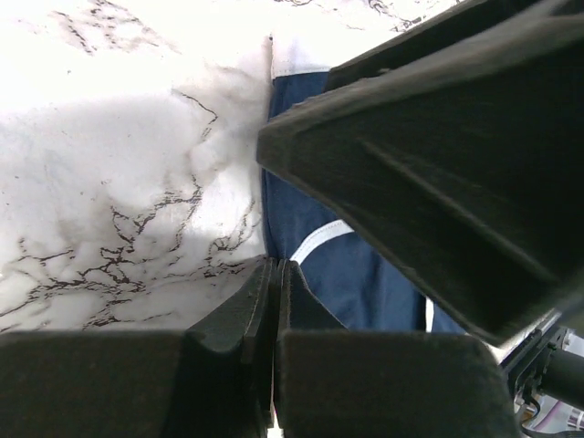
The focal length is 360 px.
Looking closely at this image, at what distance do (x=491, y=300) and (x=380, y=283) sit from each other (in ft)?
0.376

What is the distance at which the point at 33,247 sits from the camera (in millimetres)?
99

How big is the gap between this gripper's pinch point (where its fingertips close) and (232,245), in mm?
22

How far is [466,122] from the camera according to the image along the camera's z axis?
66mm

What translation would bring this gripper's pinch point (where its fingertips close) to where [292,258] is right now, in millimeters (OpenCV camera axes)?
(6, -3, 8)

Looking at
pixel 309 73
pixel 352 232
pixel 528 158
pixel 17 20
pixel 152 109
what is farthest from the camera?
pixel 352 232

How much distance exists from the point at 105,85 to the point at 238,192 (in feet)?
0.185

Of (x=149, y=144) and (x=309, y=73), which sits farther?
(x=309, y=73)

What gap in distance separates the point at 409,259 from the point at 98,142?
3.70 inches

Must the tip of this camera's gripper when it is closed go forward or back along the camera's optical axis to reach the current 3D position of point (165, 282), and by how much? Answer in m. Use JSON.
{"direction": "back", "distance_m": 0.023}

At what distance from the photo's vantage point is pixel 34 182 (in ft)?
0.318

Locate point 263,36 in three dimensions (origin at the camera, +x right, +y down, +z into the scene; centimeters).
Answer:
(-1.2, -7.0, 13.4)

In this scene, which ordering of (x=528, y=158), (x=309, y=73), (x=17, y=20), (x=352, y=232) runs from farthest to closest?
(x=352, y=232) > (x=309, y=73) > (x=17, y=20) > (x=528, y=158)

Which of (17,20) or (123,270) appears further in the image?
(123,270)

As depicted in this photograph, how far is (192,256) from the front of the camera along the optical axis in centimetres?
13.1

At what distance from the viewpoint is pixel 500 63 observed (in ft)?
0.185

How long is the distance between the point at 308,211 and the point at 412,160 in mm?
85

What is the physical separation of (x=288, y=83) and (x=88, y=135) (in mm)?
76

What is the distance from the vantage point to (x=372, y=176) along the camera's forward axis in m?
0.086

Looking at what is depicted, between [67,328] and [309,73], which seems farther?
[309,73]

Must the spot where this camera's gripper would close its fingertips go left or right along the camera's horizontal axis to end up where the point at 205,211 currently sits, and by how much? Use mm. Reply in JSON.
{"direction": "left", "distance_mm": 26}

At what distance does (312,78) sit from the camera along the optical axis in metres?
0.150

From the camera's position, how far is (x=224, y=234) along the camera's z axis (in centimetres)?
13.8

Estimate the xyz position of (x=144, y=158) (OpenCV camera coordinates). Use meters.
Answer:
(-0.048, -0.021, 0.115)

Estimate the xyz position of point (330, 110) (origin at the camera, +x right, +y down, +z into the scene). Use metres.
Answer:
(0.008, -0.026, 0.083)

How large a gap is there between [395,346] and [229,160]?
0.112 m

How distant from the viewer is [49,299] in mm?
104
